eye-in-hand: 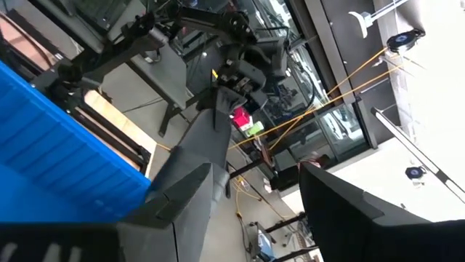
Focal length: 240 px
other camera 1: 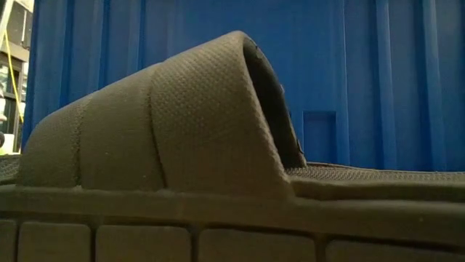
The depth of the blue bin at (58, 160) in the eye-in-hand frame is 0.514 m.
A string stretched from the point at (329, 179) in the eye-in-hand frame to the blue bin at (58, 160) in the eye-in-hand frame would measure 0.609 m.
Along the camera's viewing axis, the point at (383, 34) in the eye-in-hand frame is 3.604 m out.
